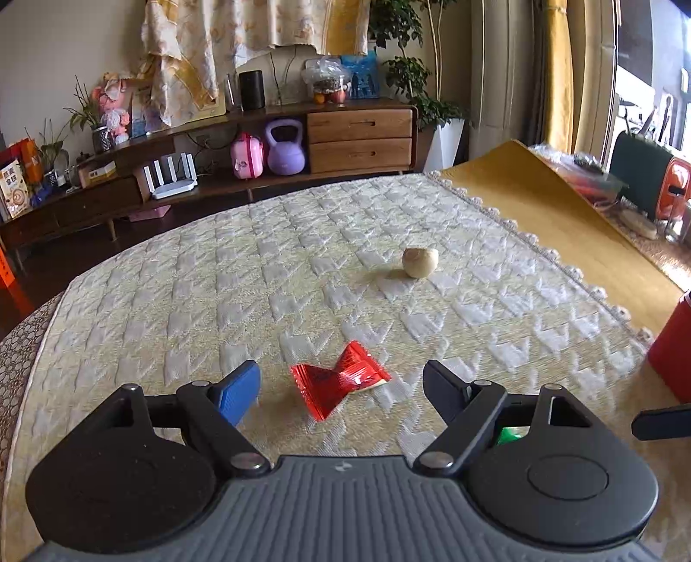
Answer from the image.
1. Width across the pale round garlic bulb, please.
3.0 cm.
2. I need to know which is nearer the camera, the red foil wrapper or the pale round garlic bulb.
The red foil wrapper.
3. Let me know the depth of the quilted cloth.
28.2 cm.
